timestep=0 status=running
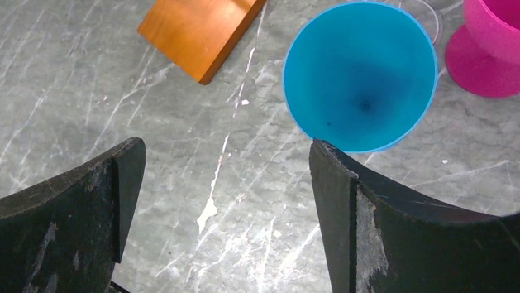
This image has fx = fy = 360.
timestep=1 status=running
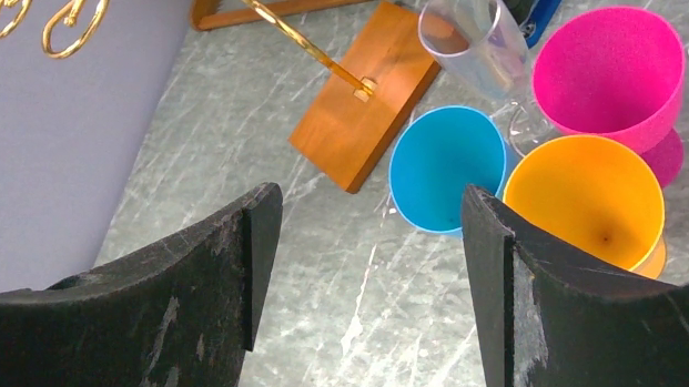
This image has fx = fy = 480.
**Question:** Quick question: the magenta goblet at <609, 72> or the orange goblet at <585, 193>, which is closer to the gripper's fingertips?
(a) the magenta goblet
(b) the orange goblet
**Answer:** b

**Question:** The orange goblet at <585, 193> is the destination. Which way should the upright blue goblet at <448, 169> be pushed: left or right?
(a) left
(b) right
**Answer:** b

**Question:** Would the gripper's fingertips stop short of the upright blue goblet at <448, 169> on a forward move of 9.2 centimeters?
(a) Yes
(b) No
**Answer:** a

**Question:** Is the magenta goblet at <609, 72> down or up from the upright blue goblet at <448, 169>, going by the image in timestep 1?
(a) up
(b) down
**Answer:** a

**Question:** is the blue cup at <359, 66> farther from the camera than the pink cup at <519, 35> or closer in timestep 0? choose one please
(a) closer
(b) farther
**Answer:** b

